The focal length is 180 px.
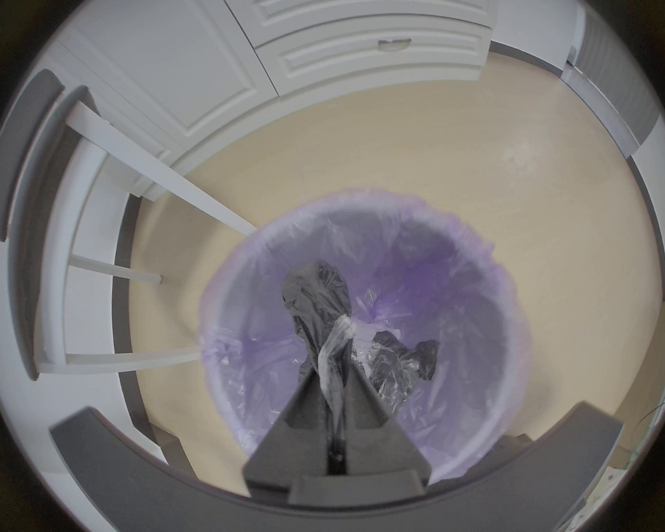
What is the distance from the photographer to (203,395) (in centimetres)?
37.8

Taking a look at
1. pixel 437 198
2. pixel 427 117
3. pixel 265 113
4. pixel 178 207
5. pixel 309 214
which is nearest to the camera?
pixel 309 214

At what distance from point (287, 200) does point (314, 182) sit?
0.264 feet

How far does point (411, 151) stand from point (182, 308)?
2.600ft

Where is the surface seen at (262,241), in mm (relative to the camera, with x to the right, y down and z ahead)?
(-53, -19, 130)

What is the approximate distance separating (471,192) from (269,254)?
1.456 feet

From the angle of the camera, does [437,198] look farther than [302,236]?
Yes

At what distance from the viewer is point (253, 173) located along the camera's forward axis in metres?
0.486

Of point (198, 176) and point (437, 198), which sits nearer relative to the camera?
point (437, 198)

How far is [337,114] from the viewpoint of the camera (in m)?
0.466

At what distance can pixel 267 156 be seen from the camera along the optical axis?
48.9cm

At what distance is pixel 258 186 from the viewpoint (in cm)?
46.6

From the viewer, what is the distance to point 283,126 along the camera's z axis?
20.04 inches

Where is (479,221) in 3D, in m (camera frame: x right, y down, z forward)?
(0.318, -0.097, 0.315)

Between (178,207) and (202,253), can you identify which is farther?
(178,207)

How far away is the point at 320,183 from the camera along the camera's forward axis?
420 millimetres

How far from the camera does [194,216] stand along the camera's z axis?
0.516 meters

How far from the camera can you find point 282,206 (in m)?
0.432

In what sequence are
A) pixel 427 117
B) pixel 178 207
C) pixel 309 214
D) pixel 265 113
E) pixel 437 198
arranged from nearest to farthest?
1. pixel 309 214
2. pixel 437 198
3. pixel 427 117
4. pixel 265 113
5. pixel 178 207

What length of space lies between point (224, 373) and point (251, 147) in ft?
2.192

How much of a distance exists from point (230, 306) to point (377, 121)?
1.900 ft

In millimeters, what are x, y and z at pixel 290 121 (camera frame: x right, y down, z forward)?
(-144, -502, 507)

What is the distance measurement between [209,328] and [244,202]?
43.9 centimetres
